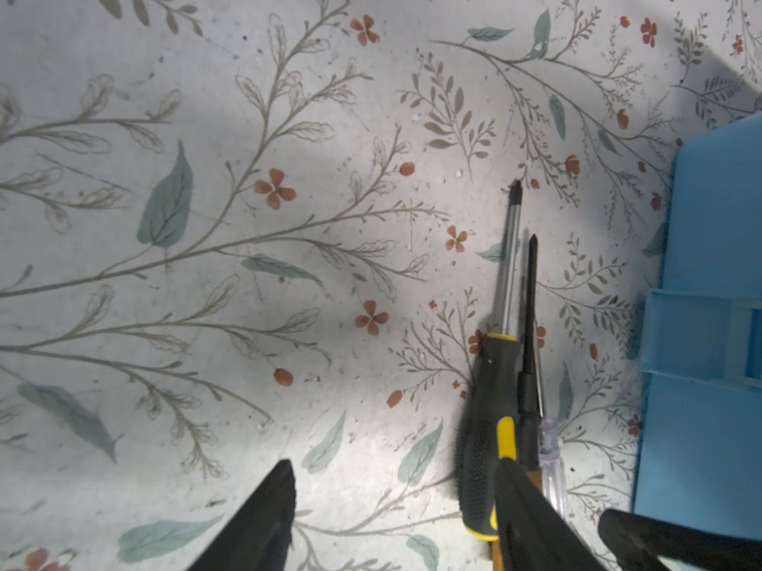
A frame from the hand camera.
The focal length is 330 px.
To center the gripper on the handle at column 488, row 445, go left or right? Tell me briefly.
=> Right for the handle at column 488, row 445.
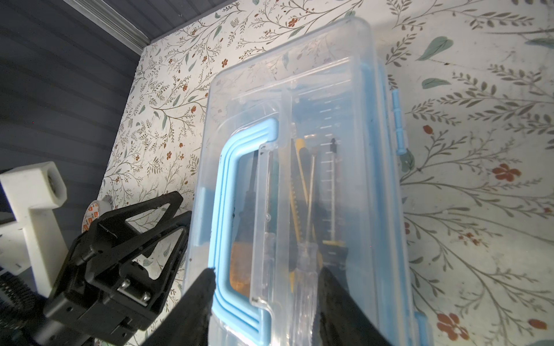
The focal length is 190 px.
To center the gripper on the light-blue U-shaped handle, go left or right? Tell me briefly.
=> Left for the light-blue U-shaped handle.
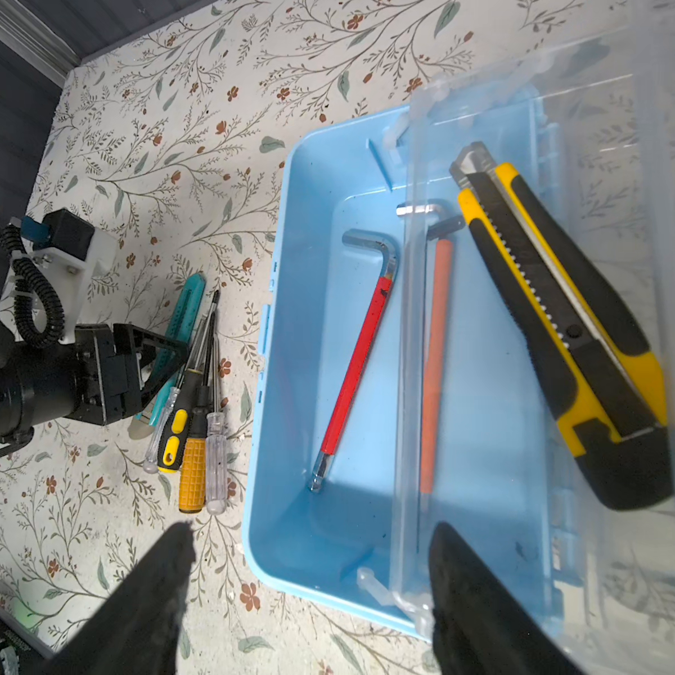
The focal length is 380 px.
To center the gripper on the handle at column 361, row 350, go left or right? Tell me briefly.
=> Right for the handle at column 361, row 350.
